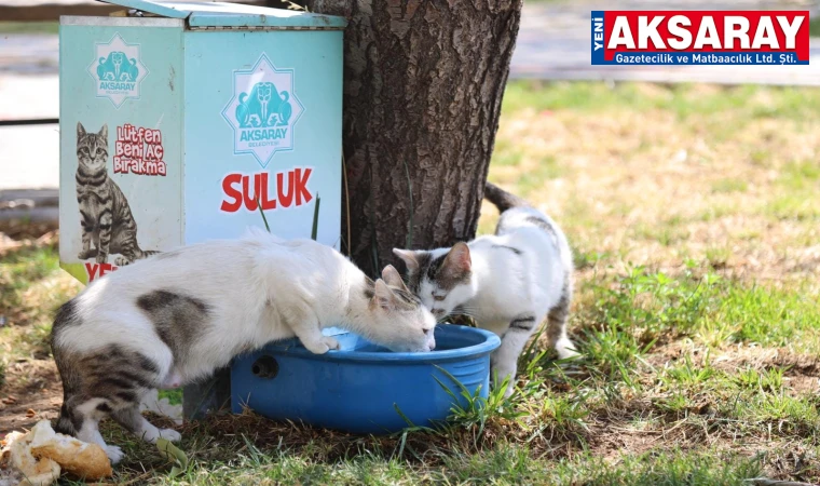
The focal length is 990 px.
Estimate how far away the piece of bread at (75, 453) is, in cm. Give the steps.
Edges: (30, 431), (112, 473)
True size: about 28.6 cm
Size in the image = sqrt((112 - 30)^2 + (473 - 431)^2) = 92 px
Depth = focal length * true size / size in the image = 990 * 28.6 / 92 = 307.8 cm
